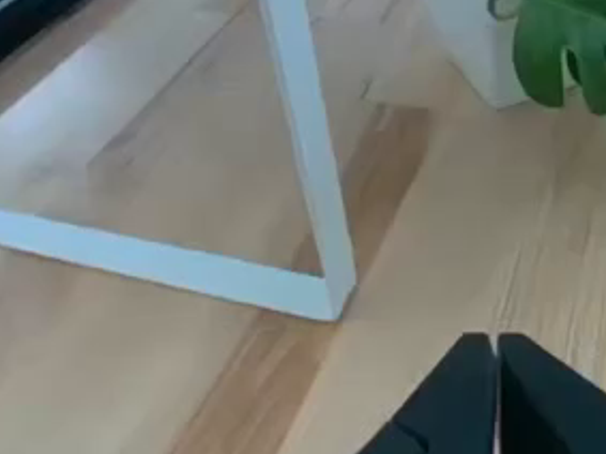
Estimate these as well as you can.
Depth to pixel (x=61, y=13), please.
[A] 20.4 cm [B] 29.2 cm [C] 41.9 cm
[C]
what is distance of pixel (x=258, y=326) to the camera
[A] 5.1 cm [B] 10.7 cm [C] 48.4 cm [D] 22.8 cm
[D]
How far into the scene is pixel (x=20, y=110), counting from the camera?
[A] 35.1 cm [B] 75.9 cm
[A]
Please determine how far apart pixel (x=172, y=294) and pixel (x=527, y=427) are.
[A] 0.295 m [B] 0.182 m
[B]
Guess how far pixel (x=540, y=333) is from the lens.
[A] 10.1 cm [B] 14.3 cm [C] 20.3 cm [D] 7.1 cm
[C]
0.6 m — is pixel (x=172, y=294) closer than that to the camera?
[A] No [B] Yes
[B]
